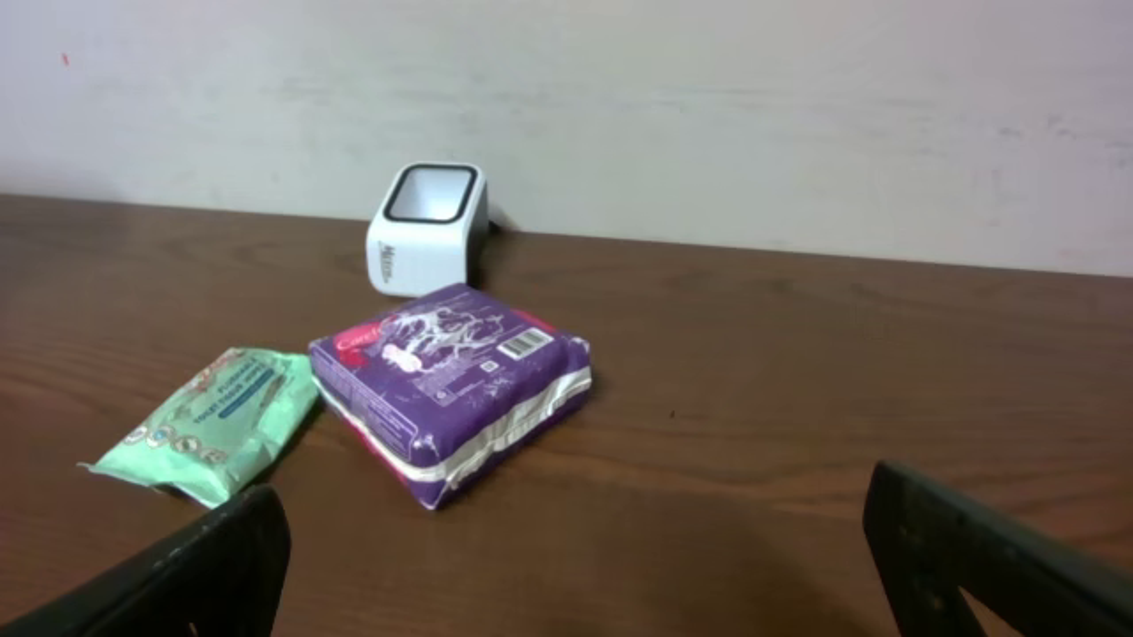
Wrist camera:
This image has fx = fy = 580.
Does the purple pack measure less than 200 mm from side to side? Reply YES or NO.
YES
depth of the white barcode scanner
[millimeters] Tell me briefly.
From the lens, the white barcode scanner is about 468 mm away.
